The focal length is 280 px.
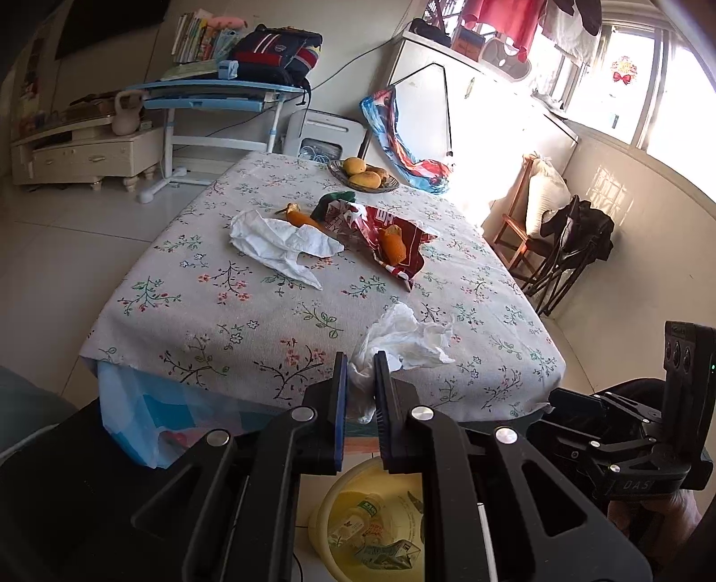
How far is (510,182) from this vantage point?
1298 mm

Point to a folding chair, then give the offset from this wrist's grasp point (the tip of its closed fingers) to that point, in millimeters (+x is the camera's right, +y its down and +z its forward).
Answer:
(568, 255), offset (934, -190, 811)

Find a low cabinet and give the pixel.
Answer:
(85, 154)

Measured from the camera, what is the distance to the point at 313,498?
0.425m

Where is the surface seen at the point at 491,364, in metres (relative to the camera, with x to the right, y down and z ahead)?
(0.128, 0.070, 0.234)

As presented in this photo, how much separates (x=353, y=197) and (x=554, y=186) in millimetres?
1384

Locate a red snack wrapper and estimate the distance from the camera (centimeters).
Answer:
(412,239), 31.1 centimeters

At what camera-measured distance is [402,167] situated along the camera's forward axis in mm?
1186

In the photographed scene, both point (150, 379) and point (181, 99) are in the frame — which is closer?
point (150, 379)

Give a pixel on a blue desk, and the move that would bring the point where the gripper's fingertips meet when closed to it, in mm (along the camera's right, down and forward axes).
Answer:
(210, 96), offset (-573, -795, 636)

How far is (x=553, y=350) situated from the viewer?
276 millimetres

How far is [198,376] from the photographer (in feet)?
0.585

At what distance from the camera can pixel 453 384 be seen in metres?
0.215

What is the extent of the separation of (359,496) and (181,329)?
1.501 ft

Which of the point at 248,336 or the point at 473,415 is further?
the point at 473,415

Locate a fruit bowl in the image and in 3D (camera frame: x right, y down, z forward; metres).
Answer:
(362, 177), at (0.011, -0.209, 0.481)

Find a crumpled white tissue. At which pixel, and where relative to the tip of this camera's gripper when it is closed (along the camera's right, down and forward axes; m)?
(405,337), offset (0.028, -0.008, 0.022)

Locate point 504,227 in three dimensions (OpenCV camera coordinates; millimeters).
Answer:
(860, -370, 1416)

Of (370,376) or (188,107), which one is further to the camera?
(188,107)

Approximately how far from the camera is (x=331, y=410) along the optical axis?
0.266ft

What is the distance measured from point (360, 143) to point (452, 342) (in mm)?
1175

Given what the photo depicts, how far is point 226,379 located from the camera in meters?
0.181

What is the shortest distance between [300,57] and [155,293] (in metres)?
1.069
